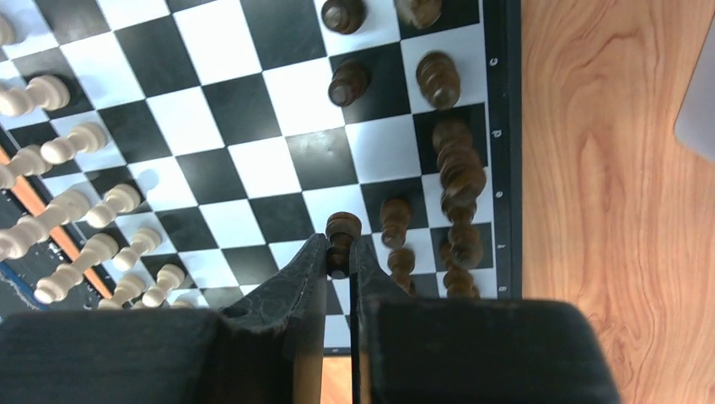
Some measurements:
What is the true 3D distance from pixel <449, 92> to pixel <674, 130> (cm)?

~12.6 cm

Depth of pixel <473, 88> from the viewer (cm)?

~15.4 cm

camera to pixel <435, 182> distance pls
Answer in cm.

~18.0 cm

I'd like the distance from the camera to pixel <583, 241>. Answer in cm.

~20.3 cm

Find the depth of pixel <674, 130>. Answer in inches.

~6.5 in

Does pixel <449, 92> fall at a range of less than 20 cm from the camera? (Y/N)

Y

